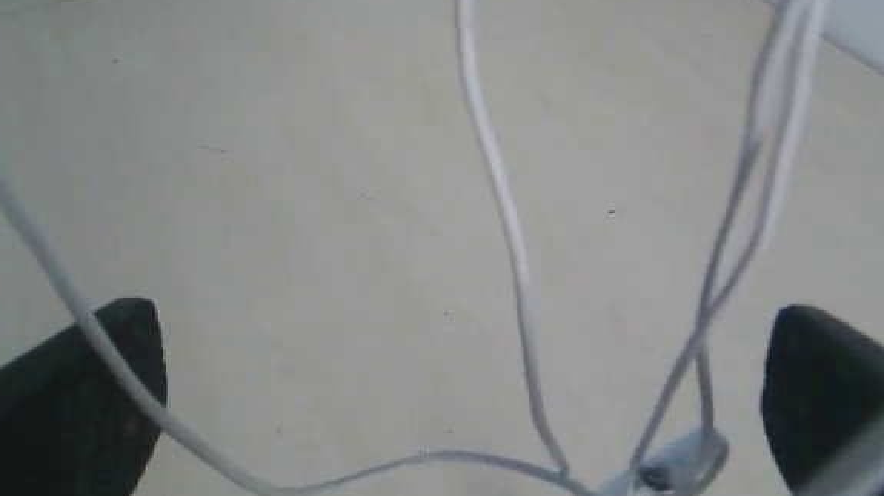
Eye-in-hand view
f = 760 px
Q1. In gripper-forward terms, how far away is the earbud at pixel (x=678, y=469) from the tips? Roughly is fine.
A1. 17 cm

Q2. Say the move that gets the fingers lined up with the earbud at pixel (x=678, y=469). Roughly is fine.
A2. 10 cm to the right, then 18 cm down

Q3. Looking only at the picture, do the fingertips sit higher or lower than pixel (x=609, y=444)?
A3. higher

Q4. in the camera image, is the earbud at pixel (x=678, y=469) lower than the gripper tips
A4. yes

